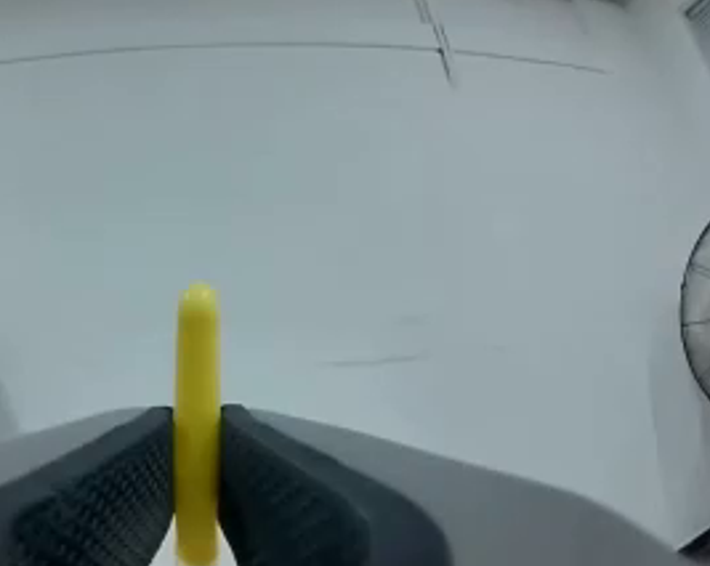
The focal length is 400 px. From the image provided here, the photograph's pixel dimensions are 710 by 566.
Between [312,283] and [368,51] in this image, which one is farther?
[368,51]

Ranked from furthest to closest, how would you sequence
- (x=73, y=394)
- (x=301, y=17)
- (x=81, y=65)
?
1. (x=301, y=17)
2. (x=81, y=65)
3. (x=73, y=394)

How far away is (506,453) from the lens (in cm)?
136.4

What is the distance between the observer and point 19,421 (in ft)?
2.999

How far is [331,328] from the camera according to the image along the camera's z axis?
1.239 metres

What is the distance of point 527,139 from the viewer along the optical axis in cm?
160.2

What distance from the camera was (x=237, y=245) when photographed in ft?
3.892

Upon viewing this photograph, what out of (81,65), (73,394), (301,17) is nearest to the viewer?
(73,394)

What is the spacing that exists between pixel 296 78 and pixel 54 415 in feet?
4.594

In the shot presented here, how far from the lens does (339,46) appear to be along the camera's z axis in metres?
1.418

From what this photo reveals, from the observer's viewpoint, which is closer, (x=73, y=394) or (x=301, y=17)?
(x=73, y=394)

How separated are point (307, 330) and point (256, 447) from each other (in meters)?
1.132

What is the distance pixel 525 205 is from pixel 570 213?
0.222 m

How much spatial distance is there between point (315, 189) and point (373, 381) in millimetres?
616

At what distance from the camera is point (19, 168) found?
3.221 feet

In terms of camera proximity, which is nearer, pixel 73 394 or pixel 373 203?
pixel 73 394

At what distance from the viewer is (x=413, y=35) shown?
1532 mm

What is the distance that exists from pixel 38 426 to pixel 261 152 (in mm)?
1127

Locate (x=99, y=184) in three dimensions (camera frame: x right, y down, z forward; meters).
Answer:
(-0.796, -0.301, 1.069)

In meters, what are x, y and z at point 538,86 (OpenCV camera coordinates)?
(0.847, -0.798, 1.686)

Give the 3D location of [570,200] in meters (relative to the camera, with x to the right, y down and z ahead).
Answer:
(0.859, -0.289, 1.611)

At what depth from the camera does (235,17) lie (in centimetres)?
132.0

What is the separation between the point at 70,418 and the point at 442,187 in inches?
55.59
